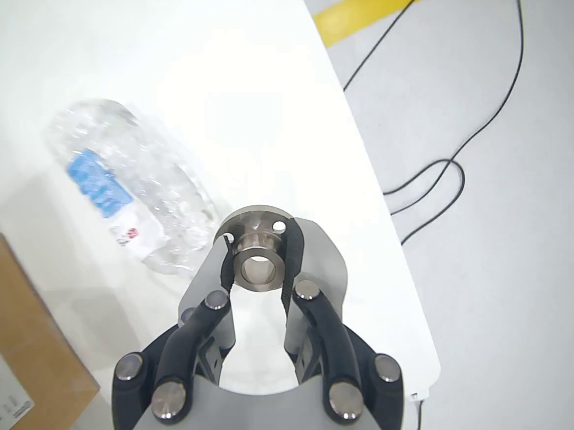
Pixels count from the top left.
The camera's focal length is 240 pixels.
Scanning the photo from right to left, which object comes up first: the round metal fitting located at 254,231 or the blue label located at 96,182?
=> The round metal fitting.
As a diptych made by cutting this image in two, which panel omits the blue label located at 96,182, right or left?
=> Right.
